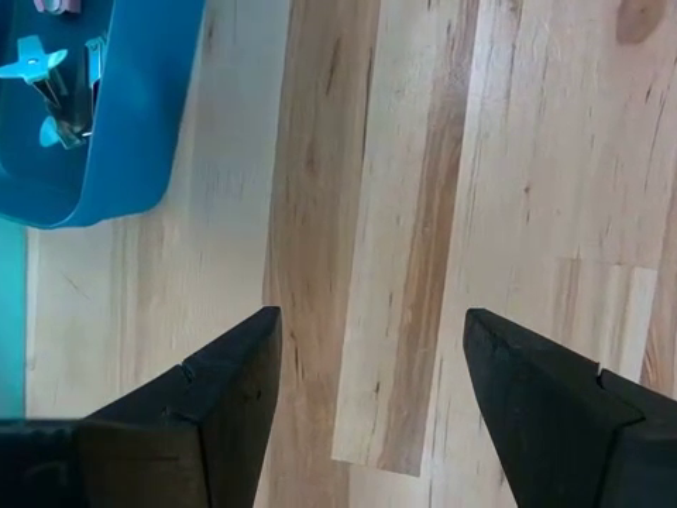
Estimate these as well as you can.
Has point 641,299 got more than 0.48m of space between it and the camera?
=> Nope
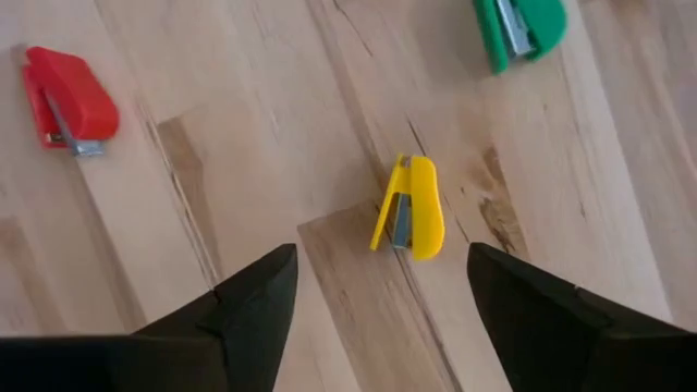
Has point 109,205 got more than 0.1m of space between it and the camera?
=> Yep
